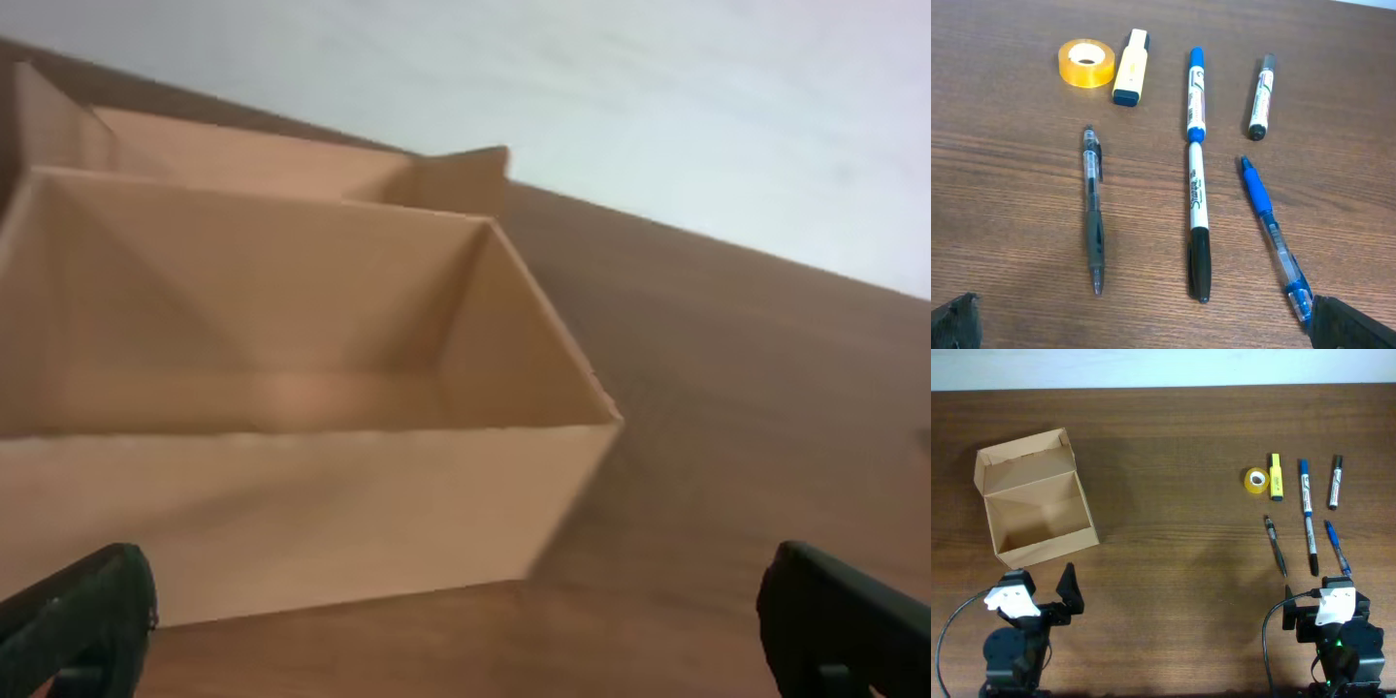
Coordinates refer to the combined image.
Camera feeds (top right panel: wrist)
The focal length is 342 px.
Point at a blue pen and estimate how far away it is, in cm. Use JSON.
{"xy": [1275, 237], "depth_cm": 24.3}
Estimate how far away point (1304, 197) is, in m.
0.278
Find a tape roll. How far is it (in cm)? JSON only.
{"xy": [1086, 63], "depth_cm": 32.8}
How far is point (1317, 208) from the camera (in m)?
0.271
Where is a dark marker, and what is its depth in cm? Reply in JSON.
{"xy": [1262, 97], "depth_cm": 32.9}
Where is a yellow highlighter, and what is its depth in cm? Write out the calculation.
Location: (1129, 68)
Edge pixels: (1119, 65), (1145, 70)
Span in pixels = √((1145 − 1119)² + (70 − 65)²) = 26 px
Actual span ≈ 2.6 cm
Depth = focal length × actual span / span in pixels = 342 × 2.6 / 26 = 34.2 cm
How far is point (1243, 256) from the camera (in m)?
0.237
